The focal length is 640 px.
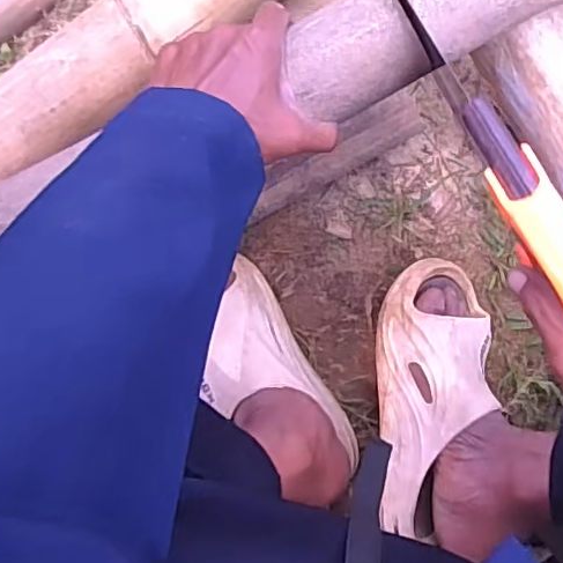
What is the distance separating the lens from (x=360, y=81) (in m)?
0.410

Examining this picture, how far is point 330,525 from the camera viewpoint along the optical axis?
0.442 m

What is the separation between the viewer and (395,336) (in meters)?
0.567

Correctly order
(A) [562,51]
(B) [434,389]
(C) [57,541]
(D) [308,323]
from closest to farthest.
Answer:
(C) [57,541]
(A) [562,51]
(B) [434,389]
(D) [308,323]

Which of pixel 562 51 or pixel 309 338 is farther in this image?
pixel 309 338

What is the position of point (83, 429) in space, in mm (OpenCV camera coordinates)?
(-73, 55, 285)

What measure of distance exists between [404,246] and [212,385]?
8.52 inches

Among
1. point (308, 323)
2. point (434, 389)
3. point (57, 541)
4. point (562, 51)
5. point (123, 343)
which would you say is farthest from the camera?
point (308, 323)

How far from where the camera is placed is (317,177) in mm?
562

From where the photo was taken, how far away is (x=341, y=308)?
64.8 centimetres

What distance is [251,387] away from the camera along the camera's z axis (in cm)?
58.9

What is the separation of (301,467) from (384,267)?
0.200m

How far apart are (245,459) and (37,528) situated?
27.2 centimetres

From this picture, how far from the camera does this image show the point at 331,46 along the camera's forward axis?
401 mm

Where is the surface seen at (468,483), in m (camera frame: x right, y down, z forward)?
(0.158, 0.165, 0.536)

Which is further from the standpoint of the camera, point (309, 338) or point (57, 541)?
point (309, 338)

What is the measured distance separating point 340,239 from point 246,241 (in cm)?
9.1

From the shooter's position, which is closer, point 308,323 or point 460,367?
point 460,367

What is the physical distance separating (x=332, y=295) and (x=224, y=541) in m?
0.289

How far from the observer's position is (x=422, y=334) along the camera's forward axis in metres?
0.551

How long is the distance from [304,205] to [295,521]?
0.968 ft

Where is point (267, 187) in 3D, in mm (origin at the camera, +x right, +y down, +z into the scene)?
(-8, -81, 552)

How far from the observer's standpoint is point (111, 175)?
13.18 inches
